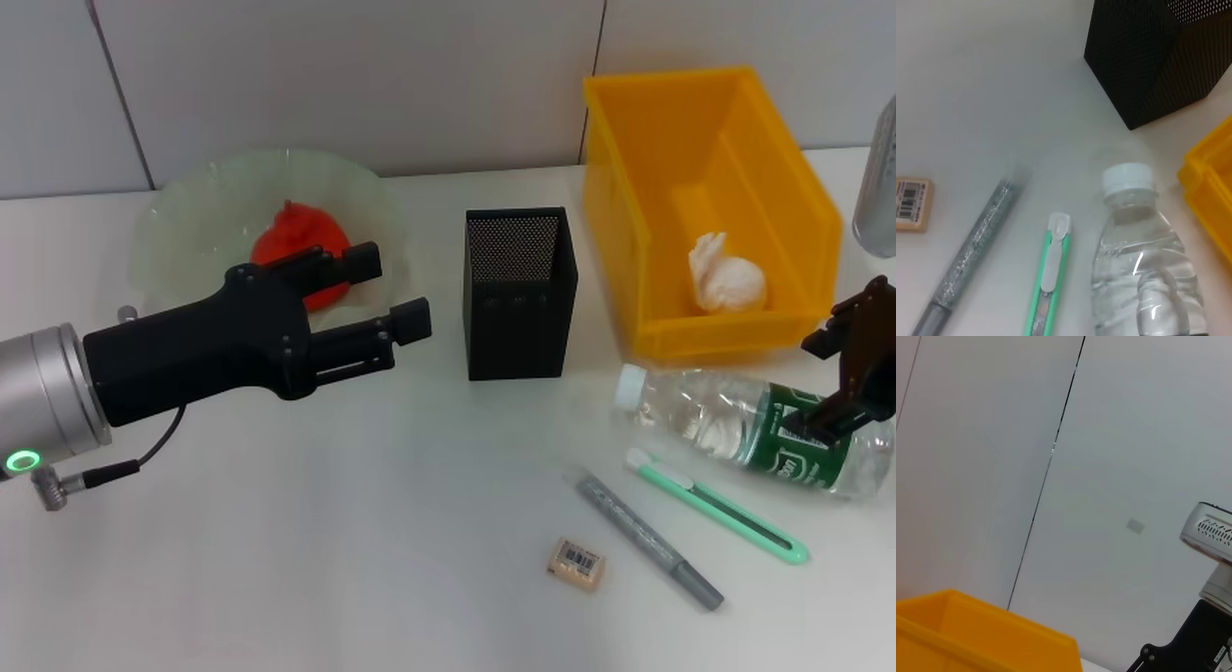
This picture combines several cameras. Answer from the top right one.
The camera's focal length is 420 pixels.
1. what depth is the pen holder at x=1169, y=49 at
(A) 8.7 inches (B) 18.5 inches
A
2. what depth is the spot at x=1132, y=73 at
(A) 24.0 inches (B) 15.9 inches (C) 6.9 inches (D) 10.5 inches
D
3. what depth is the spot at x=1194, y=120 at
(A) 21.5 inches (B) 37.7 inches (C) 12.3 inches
C
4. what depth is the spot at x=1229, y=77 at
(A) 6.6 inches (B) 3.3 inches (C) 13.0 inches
C
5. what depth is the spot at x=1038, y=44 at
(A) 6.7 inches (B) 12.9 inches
B
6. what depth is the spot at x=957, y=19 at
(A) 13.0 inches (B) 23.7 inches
A
